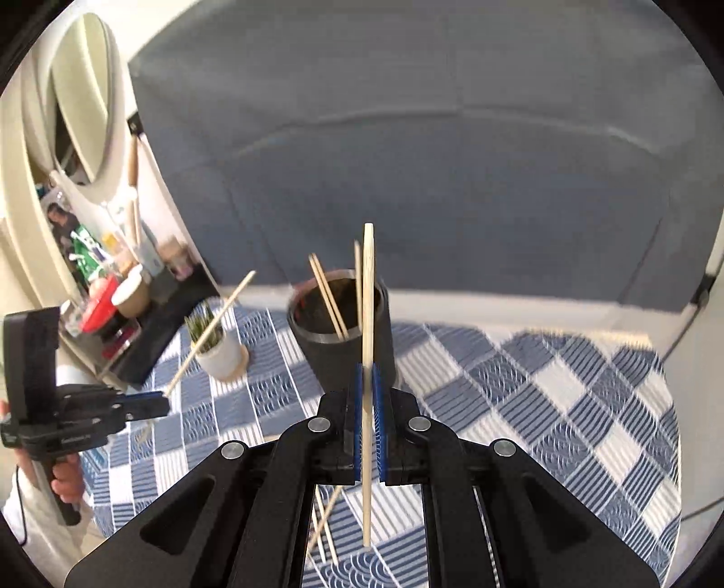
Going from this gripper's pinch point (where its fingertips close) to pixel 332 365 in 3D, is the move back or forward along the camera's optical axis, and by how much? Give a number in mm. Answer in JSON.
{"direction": "forward", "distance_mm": 147}

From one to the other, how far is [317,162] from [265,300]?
36.2 cm

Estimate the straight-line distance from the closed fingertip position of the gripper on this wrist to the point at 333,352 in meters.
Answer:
0.135

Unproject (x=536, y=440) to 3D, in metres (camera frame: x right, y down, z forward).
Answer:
(0.224, 0.178, 0.270)

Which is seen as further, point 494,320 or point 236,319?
point 236,319

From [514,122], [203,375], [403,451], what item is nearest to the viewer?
[403,451]

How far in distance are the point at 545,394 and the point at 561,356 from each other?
7.6 cm

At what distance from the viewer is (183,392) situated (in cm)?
41.3

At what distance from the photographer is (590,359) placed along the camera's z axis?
12.60 inches

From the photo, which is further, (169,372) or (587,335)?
(169,372)

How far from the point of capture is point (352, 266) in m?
0.494

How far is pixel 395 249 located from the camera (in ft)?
1.453

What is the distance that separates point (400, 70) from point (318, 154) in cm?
16.7

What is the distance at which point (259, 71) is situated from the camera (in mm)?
274

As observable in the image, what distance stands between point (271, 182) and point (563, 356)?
540 mm

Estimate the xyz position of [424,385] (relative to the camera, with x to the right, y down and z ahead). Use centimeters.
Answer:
(8.9, 11.7, 37.0)

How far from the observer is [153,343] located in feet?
1.578

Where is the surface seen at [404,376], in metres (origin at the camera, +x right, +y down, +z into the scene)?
(0.063, 0.107, 0.386)

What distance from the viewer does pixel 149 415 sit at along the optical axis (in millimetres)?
159

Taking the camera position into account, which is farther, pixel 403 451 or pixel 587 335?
pixel 587 335

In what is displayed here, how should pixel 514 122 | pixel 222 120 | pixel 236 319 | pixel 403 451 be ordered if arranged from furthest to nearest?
pixel 236 319 > pixel 222 120 > pixel 514 122 > pixel 403 451

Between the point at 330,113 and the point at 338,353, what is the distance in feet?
0.999

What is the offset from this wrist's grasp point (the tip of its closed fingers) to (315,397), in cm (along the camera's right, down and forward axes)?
(-6.7, 10.3, 25.3)

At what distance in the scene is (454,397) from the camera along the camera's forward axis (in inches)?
13.64

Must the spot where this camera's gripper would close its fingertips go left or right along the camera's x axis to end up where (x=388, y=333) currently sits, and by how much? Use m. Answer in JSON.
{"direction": "right", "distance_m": 0.029}

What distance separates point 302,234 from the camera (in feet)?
1.537

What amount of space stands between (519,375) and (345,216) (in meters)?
0.356
